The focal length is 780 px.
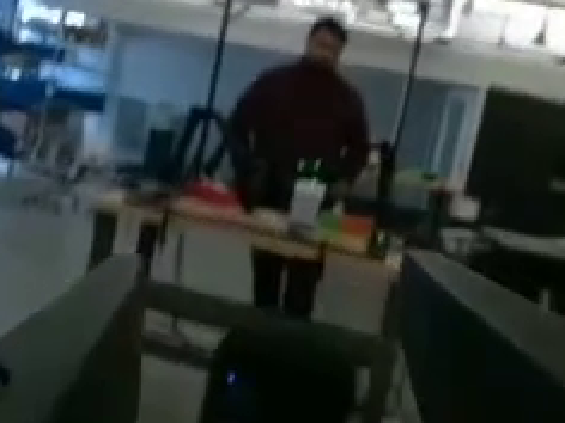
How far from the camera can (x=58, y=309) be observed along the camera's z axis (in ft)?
0.28

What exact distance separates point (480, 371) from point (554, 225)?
2.96 m

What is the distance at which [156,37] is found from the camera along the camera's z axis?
5236 mm

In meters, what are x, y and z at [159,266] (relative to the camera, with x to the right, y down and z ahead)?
(-0.488, 0.214, 3.053)

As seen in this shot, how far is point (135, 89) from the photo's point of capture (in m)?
5.25

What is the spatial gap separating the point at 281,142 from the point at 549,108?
3.310 feet

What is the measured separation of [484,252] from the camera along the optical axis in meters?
2.89

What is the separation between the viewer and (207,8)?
5253 mm

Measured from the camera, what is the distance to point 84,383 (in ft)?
0.24

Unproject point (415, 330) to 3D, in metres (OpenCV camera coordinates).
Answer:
(0.018, 0.016, 0.109)

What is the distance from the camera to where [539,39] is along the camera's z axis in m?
5.30

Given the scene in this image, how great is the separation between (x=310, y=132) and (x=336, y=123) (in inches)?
4.64

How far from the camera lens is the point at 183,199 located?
2919 mm

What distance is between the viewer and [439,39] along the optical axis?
5297mm

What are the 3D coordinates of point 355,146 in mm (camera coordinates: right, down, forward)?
(291, -267, 3214)
